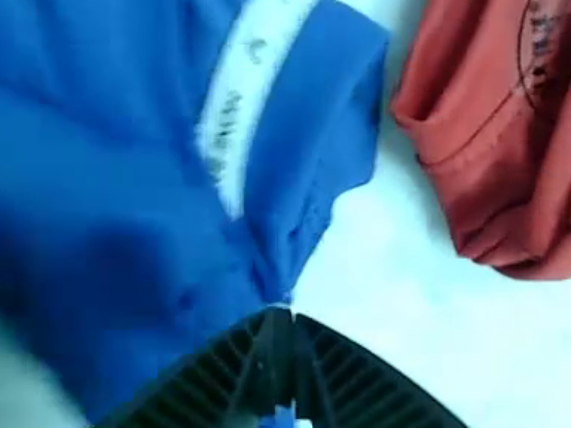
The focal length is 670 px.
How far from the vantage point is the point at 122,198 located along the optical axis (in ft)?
0.40

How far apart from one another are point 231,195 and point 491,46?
0.06m

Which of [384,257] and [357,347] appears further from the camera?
[384,257]

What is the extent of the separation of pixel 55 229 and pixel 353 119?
0.07 meters

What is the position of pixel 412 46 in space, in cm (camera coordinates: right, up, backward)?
(2.7, 3.6, -14.3)

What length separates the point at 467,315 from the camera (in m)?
0.19

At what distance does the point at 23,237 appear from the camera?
0.394ft

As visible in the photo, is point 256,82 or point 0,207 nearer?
point 0,207

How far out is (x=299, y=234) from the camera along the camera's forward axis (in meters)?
0.16

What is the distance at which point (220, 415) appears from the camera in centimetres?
10.1

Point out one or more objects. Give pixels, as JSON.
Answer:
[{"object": "white collar band", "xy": [243, 86]}]

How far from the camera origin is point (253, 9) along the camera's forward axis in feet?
0.45

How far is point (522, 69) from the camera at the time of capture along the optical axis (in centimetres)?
14.0

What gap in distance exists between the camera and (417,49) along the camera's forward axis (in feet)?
0.47

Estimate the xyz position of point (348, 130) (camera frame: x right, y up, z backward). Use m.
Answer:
(0.015, 0.020, -0.156)

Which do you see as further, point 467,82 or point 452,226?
point 452,226

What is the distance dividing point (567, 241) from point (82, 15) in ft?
0.38

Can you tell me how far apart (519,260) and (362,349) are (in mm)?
63
